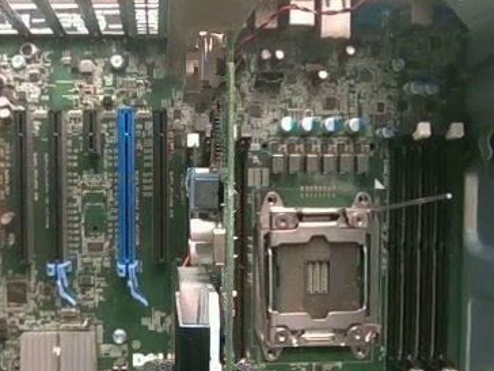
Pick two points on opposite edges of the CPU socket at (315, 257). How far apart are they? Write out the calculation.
Actual size ≈ 8.4 cm
Edge pixels: (315, 209), (317, 347)
Apparent size = sqrt((317 - 315)^2 + (347 - 209)^2) = 138 px
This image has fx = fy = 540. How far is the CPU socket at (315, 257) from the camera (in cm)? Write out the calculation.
Depth = focal length * actual size / apparent size = 540 * 8.4 / 138 = 32.9 cm
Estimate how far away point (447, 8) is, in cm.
30.3
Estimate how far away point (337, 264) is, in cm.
32.6
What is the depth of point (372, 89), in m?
0.32
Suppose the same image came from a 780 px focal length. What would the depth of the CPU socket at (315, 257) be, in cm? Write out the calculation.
Depth = focal length * actual size / apparent size = 780 * 8.4 / 138 = 47.5 cm
